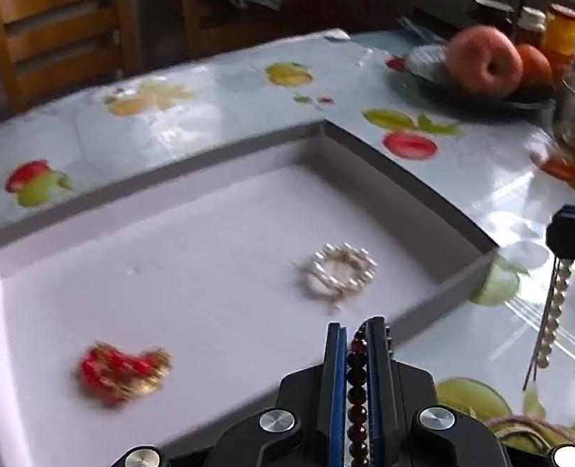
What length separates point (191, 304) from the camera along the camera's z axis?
259mm

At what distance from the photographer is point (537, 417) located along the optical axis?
7.47 inches

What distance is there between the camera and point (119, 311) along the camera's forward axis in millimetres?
254

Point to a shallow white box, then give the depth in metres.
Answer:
(232, 179), 0.346 metres

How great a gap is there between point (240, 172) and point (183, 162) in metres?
0.051

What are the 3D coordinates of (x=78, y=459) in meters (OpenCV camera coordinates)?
(-0.110, 0.112, 0.181)

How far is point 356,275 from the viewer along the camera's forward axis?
272 millimetres

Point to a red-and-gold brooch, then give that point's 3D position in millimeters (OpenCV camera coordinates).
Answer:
[122,371], at (-88, 71, 208)

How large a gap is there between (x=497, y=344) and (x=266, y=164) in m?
0.226

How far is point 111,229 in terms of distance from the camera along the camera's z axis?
307mm

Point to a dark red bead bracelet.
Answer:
(359, 412)

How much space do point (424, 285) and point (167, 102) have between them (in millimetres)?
366

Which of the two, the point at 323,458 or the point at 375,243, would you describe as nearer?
the point at 323,458

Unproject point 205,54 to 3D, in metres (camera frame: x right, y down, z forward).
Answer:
(-0.242, -0.498, 1.139)

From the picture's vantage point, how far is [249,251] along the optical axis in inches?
11.49

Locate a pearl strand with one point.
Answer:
[549,321]

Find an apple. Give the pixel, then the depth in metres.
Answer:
(482, 59), 0.419 metres

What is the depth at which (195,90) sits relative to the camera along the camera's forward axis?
504 mm

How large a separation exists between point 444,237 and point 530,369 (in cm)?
10.7

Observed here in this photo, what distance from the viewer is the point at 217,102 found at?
479mm

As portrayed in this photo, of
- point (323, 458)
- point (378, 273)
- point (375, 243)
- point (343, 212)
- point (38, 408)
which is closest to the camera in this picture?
point (323, 458)

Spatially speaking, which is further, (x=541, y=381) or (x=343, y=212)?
(x=343, y=212)
